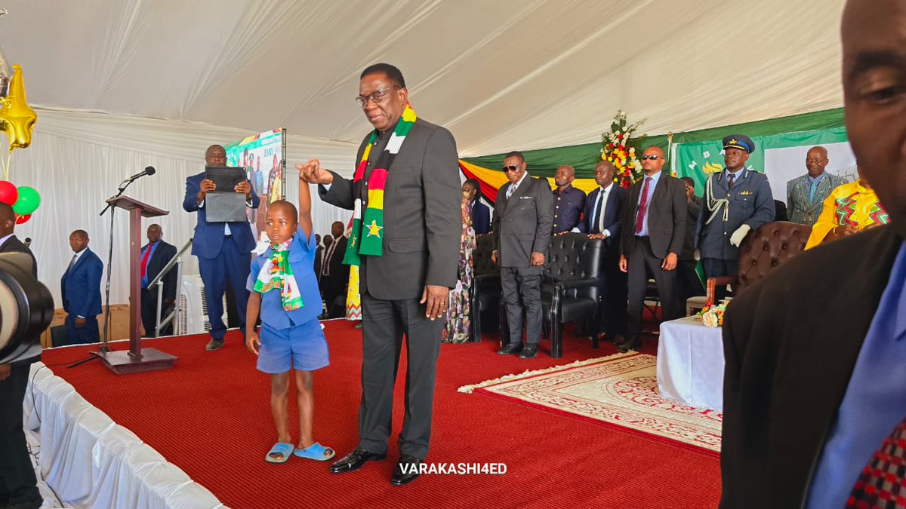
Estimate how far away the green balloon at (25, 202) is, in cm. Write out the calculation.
Edges: (26, 186), (26, 215)
Real size ≈ 14.5 cm
Apparent size = 215 − 186 = 29 px
Focal length ≈ 640 px
Distance = focal length × real size ÷ apparent size = 640 × 14.5 ÷ 29 = 320.0 cm
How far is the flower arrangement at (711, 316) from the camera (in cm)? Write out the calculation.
Edges: (699, 314), (724, 314)
Real size ≈ 14.7 cm
Apparent size = 724 − 699 = 25 px
Distance = focal length × real size ÷ apparent size = 640 × 14.7 ÷ 25 = 376.3 cm
